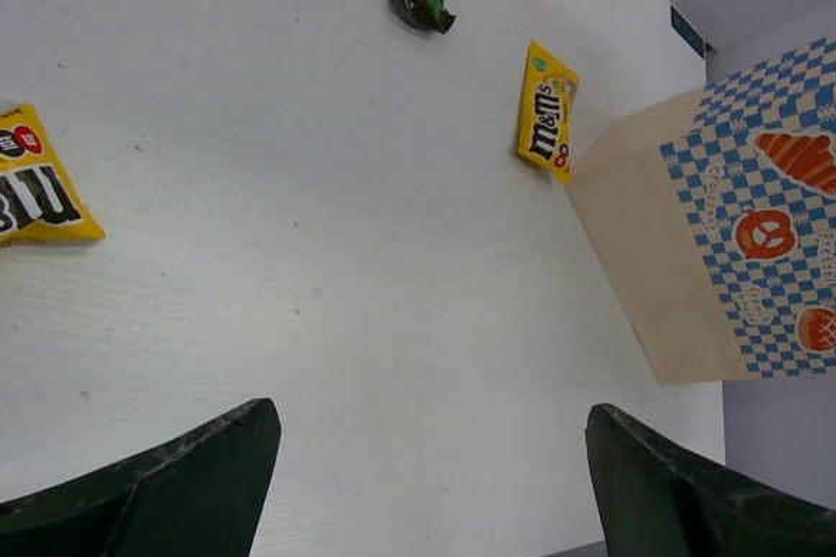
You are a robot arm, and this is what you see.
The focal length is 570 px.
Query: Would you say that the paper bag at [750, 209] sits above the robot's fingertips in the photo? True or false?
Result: True.
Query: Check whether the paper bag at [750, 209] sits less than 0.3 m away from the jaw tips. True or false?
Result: False.
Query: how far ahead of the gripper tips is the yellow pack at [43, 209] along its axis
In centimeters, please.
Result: Roughly 11.9 cm.
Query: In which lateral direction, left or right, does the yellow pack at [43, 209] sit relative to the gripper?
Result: Confirmed: left.
